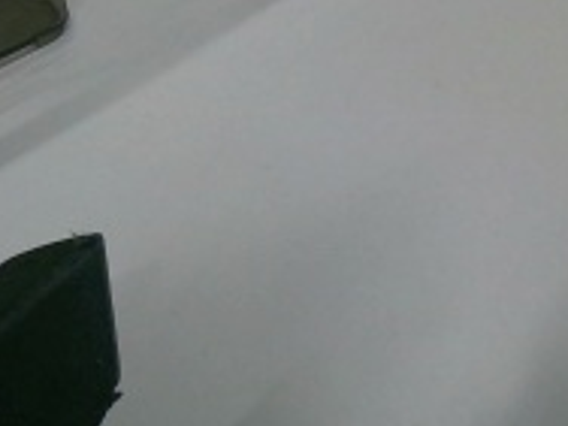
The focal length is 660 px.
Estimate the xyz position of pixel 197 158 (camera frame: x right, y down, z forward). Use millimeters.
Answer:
(-21, -14, 170)

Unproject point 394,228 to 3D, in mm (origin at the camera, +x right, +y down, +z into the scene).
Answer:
(27, 4, 158)

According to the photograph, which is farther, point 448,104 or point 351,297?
point 448,104

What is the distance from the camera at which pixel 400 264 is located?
0.495 feet

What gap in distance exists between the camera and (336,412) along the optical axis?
0.13 m

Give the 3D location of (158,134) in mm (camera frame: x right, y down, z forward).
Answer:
(-31, -20, 175)

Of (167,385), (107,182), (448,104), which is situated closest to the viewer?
(167,385)

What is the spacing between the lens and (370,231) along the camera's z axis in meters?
0.16

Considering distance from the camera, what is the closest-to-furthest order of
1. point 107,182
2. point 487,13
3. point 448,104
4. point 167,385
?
point 167,385 → point 107,182 → point 448,104 → point 487,13

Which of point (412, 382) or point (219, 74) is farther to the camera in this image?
point (219, 74)

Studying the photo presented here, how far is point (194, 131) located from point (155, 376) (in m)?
0.07

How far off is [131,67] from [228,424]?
107 mm

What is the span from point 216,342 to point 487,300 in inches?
2.40

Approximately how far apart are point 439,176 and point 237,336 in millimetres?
68

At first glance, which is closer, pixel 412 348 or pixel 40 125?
pixel 412 348

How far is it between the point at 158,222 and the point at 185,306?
0.02m

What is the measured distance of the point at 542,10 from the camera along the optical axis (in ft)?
0.72

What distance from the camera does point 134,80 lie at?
0.613 feet

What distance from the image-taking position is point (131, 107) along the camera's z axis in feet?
0.59

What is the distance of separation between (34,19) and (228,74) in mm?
53

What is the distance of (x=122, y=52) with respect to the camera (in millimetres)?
194

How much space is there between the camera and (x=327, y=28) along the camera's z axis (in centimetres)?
20.6

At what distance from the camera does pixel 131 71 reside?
0.19 meters
